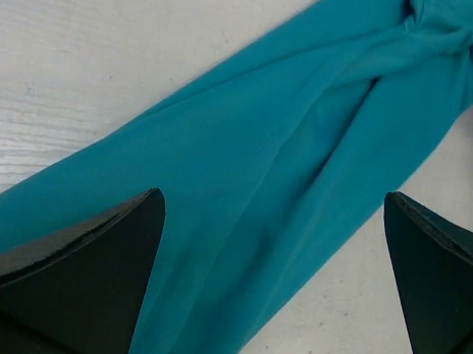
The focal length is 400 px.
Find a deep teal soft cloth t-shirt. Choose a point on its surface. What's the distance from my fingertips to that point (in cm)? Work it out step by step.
Where the fingertips would meet: pixel (274, 198), depth ≈ 14.9 cm
Deep teal soft cloth t-shirt: pixel (273, 155), depth ≈ 25.6 cm
Forward = object depth − fingertip depth = 25.6 − 14.9 = 10.7 cm
Right of the fingertips ≈ -0.4 cm
Down from the fingertips ≈ -1.5 cm
Distance = √(forward² + right² + down²) = √(10.7² + (-0.4)² + (-1.5)²) = 10.8 cm
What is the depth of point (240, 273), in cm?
23.8
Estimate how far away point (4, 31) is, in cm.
19.2
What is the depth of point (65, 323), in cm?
8.4
